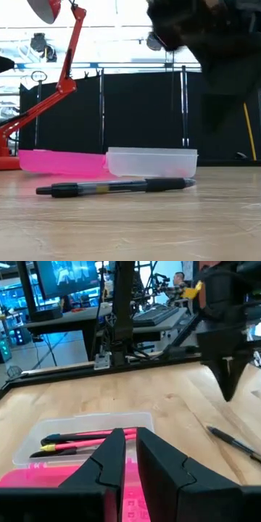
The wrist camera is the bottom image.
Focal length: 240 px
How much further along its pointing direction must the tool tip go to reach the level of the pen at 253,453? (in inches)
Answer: I'd say 7.2 in.
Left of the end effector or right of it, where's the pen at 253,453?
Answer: Pretty sure it's right.
